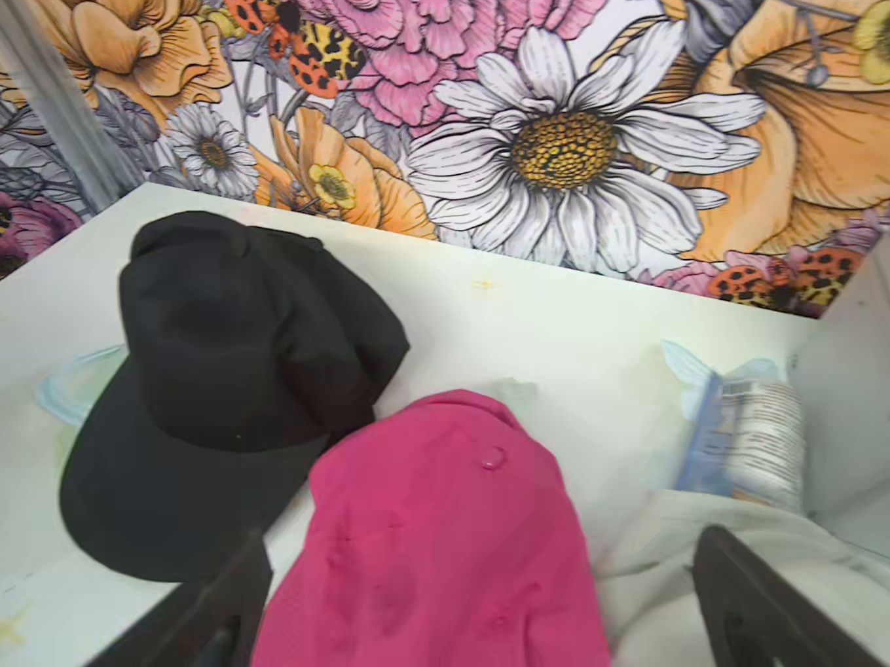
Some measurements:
**Question:** Is the cream cap at (827, 589) to the gripper's left or to its right?
Options: right | left
**Answer:** right

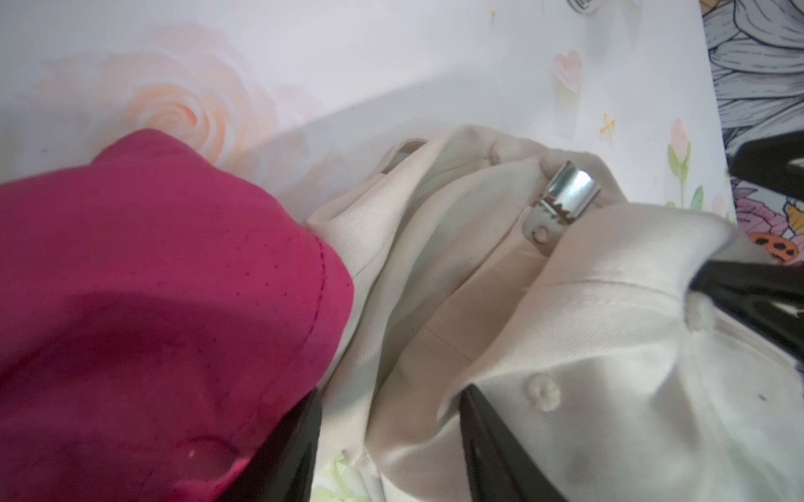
**Question:** Is the metal buckle at (565, 195) to the gripper's left or to its right?
Options: left | right
**Answer:** right

